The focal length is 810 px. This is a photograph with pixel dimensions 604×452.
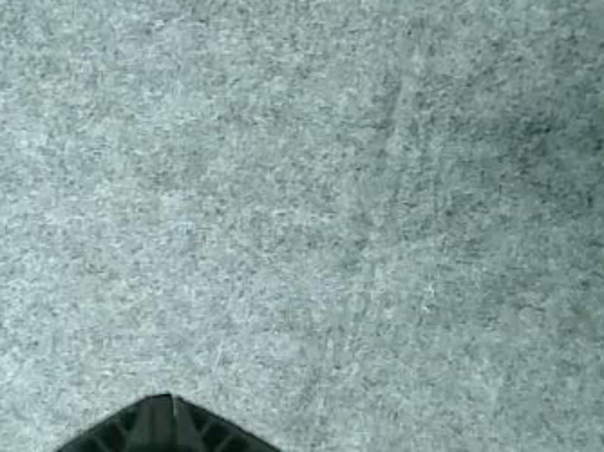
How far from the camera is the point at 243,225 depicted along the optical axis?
0.254 m

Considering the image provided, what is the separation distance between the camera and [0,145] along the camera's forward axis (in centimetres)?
26.0

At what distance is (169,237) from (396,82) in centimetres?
8.4

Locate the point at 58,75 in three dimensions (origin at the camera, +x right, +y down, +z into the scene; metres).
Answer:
(-0.078, -0.048, 0.258)

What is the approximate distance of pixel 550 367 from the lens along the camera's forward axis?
248 millimetres

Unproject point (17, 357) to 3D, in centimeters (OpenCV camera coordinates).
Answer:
(-9.4, 4.3, 26.1)

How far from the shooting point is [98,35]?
0.844ft

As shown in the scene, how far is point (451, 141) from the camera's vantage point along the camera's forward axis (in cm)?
24.9

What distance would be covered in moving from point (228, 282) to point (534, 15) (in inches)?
4.66

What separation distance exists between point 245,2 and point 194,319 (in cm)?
9.9

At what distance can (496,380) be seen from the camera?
0.249 meters

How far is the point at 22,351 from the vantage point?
0.855ft

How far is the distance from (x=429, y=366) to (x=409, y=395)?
0.035 ft

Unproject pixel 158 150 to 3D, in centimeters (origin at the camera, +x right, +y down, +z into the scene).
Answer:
(-4.5, -2.4, 25.6)

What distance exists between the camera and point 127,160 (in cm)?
25.7

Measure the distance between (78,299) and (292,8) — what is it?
0.371ft

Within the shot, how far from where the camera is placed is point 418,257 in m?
0.250

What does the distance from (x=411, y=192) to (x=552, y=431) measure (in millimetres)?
82
